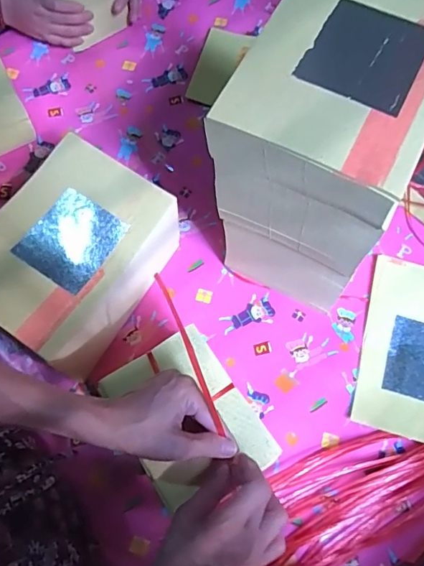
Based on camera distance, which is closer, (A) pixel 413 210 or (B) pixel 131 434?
(B) pixel 131 434

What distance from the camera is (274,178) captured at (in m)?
0.386

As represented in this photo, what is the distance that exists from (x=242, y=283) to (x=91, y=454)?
0.960ft

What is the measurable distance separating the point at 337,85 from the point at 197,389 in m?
0.280

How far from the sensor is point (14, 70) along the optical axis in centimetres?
75.4

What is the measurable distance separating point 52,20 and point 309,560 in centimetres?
81.8

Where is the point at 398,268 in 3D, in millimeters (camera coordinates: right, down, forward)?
(262, -21, 642)

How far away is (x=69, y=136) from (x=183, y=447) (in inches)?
15.22

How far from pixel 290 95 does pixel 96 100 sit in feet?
1.566

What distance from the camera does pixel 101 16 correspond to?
0.744 meters

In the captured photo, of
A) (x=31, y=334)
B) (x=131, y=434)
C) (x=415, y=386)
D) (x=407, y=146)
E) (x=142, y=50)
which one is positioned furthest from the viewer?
(x=142, y=50)

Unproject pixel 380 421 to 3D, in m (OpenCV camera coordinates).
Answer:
(0.213, 0.175, 0.579)

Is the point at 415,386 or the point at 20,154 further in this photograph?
the point at 20,154

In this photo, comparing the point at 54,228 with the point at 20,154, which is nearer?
the point at 54,228

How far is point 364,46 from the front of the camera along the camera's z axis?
0.379 m

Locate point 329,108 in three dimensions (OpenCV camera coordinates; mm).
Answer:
(92, -136, 356)

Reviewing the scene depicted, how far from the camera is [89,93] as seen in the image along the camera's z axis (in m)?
0.744

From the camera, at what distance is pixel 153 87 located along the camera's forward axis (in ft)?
2.466

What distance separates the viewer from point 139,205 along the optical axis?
1.761 feet

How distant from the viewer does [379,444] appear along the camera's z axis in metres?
0.572

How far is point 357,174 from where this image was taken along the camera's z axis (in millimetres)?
338

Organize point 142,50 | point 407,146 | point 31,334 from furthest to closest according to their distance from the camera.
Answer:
point 142,50, point 31,334, point 407,146

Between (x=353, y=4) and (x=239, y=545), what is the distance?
46.2 cm
